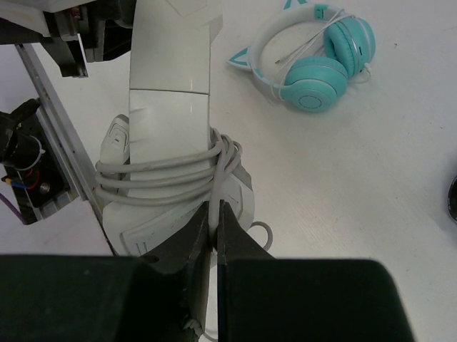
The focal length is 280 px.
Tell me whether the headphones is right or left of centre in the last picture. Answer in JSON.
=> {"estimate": "right"}
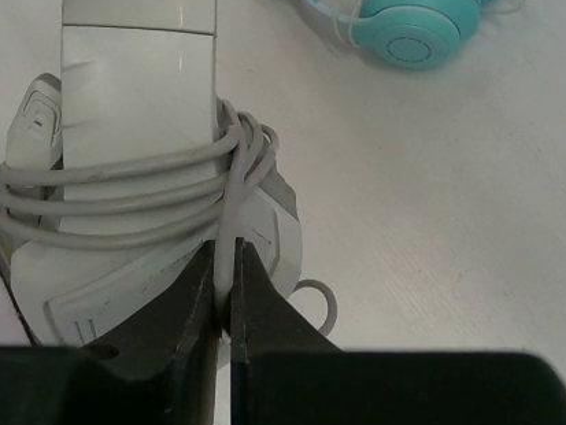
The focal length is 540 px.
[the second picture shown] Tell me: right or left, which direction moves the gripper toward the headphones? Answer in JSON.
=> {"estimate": "right"}
